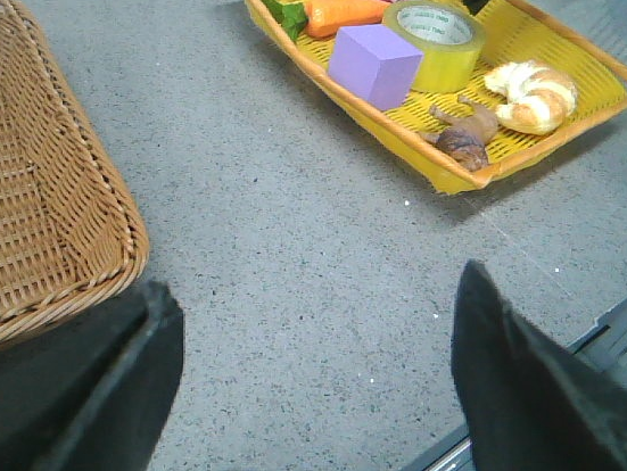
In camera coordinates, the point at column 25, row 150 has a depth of 432 millimeters.
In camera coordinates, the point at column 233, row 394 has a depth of 342 millimeters.
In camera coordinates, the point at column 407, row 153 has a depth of 446 millimeters.
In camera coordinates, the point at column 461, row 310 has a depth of 111 millimeters.
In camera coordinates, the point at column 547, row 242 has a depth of 458 millimeters.
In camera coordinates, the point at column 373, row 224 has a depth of 447 millimeters.
